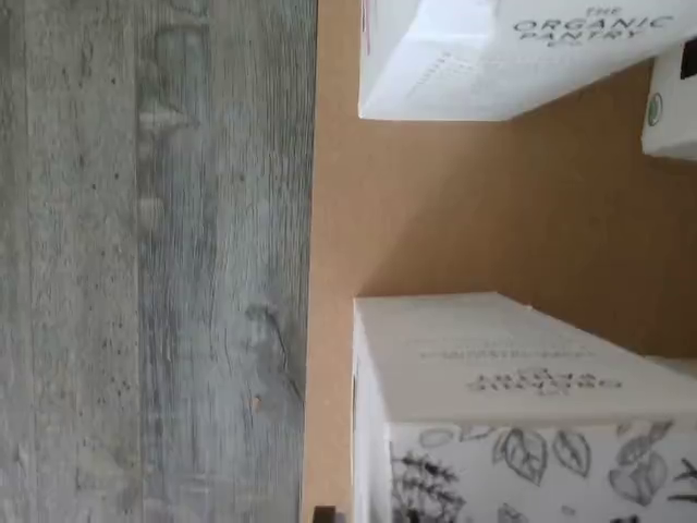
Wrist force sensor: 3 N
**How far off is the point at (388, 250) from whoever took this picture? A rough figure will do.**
Roughly 0.29 m from the viewpoint.

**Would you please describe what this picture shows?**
White cartons, some printed with "The Organic Pantry Co", sit on a brown surface beside a grey wood-grain surface.

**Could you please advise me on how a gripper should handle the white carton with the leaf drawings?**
Grip it gently by two opposite sides so that the thin card isn't crushed.

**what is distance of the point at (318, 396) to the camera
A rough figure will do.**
Depth: 0.30 m.

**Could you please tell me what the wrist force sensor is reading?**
3 N

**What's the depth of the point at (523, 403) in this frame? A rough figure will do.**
0.12 m or so.

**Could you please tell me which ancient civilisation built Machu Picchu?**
Machu Picchu was built by the Inca in the fifteenth century.

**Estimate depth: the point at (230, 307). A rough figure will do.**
The point at (230, 307) sits about 0.36 m away.

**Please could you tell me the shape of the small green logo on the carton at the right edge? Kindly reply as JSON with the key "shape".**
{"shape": "round"}

